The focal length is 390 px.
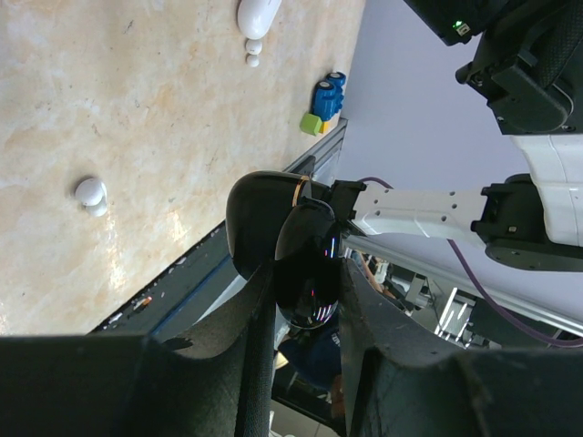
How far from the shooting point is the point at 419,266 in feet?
3.117

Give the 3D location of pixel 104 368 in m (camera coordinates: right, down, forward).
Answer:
(-0.015, 0.012, 0.033)

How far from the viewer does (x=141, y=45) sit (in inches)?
10.65

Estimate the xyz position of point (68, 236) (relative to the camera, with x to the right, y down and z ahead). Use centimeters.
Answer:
(-15.1, 1.2, 27.3)

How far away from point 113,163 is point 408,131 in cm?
69.7

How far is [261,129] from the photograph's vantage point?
19.61 inches

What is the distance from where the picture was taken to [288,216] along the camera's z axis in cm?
13.2

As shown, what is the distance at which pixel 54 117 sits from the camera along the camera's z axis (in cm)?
23.1

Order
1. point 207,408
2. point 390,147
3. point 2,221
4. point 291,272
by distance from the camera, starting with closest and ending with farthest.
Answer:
1. point 207,408
2. point 291,272
3. point 2,221
4. point 390,147

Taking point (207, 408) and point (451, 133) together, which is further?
point (451, 133)

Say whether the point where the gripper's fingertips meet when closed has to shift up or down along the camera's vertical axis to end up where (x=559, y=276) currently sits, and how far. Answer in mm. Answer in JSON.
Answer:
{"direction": "down", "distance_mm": 111}

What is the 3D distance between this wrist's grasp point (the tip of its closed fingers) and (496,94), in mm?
159

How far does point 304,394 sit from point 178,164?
422.7 cm

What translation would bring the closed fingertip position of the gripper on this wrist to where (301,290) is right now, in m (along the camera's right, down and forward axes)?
(-0.003, 0.004, -0.020)

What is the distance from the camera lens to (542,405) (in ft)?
0.097

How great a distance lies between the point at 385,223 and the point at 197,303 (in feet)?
0.895

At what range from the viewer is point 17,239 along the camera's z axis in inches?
9.38

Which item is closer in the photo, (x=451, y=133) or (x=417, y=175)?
(x=451, y=133)

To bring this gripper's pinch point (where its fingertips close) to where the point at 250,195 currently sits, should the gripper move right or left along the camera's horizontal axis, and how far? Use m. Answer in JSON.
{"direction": "left", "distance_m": 0.022}

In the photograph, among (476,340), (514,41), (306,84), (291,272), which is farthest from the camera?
(476,340)

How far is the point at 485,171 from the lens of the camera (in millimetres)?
817

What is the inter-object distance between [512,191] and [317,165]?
1.410 ft

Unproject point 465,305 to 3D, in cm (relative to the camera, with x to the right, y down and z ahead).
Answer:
(50.2, 25.1, 110.9)

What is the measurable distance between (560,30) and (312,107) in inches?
18.62

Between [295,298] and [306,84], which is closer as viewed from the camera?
[295,298]

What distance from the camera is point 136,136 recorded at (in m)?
0.298

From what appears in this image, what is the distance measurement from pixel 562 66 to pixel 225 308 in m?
0.211
